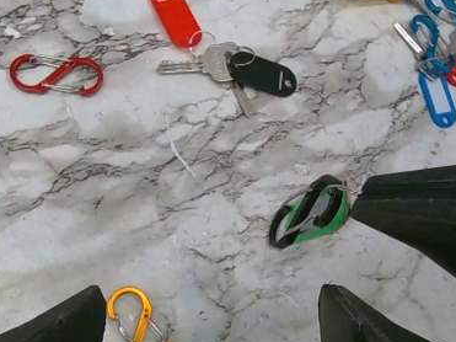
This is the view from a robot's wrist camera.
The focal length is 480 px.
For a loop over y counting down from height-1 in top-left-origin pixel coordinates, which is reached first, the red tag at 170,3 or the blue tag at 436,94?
the blue tag

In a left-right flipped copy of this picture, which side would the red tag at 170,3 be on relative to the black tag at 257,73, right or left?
right

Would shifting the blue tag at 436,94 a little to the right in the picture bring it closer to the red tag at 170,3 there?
no

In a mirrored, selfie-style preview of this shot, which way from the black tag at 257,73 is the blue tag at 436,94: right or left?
left

